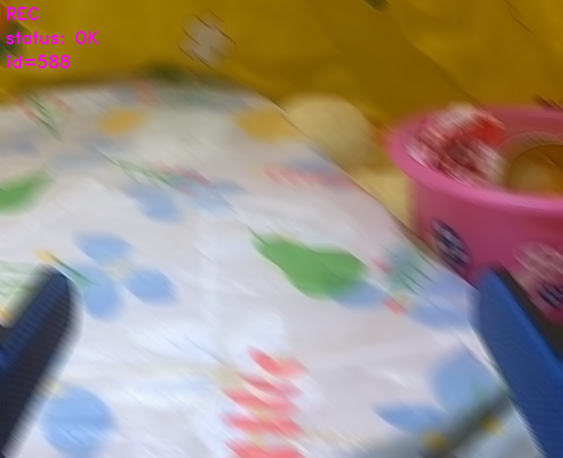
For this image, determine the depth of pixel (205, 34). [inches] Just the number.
23.4

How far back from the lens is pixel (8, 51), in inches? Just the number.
23.2

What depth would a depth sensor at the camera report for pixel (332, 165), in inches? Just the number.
19.4

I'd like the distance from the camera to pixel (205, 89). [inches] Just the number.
25.4

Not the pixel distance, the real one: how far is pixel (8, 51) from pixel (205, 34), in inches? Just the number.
11.8

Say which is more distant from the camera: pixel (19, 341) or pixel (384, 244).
pixel (384, 244)

